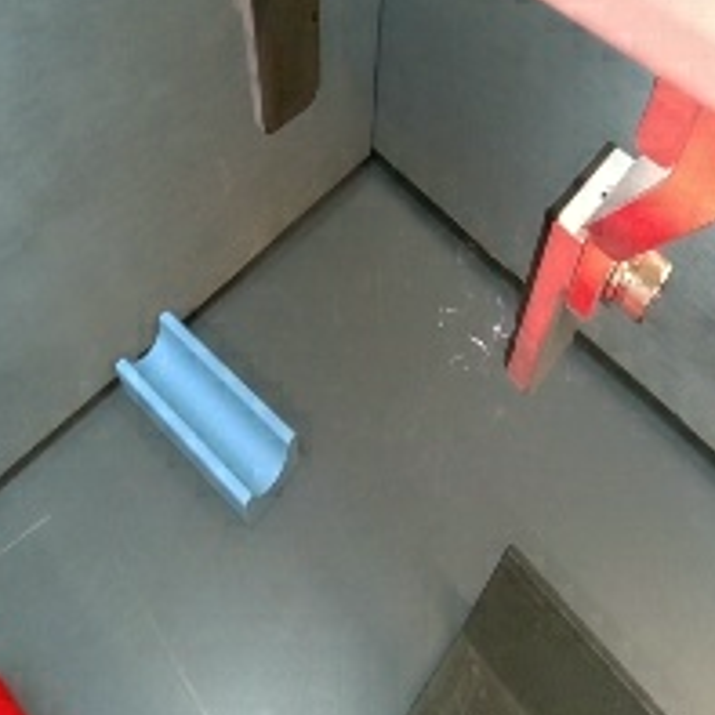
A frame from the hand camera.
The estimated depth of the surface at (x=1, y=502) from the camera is 12 inches.
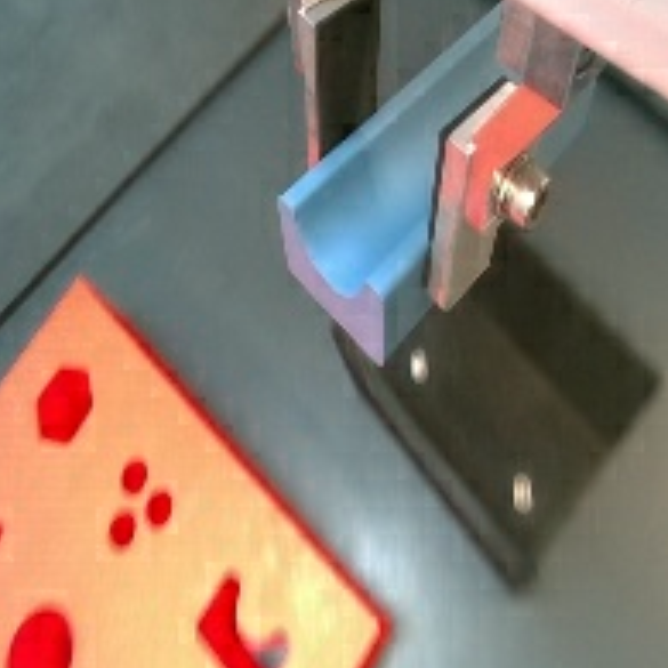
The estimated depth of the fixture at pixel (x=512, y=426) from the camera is 11 inches.
